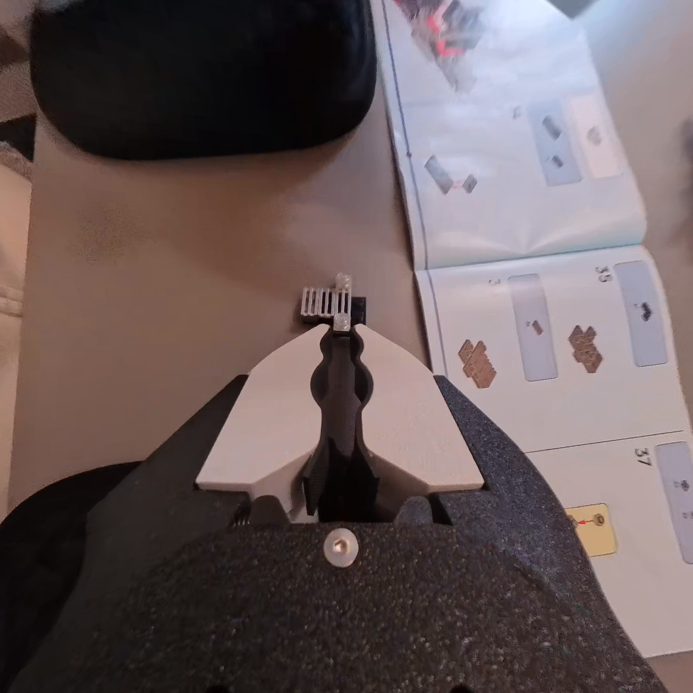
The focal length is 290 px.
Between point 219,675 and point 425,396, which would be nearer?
point 219,675

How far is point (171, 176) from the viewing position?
0.162 metres

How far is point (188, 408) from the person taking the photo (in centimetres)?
14.7

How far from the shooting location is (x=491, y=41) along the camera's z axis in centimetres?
17.6

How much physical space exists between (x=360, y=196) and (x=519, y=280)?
0.099 metres

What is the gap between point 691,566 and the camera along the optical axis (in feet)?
0.458

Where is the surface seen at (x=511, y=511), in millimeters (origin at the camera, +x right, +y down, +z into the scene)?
(34, 34, 60)

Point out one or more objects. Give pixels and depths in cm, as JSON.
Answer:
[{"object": "small grille assembly", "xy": [330, 303], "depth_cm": 14.7}]

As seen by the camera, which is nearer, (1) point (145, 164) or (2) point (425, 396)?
(2) point (425, 396)

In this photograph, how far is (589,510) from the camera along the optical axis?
14.2cm

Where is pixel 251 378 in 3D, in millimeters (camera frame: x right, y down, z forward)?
(-31, 10, 93)

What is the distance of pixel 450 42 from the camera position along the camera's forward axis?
0.576 feet

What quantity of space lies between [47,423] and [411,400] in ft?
0.588

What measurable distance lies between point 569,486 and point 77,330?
0.859 feet

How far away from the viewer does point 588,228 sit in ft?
0.529

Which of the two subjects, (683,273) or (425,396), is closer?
(425,396)

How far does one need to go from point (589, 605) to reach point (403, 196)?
0.172 m

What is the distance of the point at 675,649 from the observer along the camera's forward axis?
0.135m
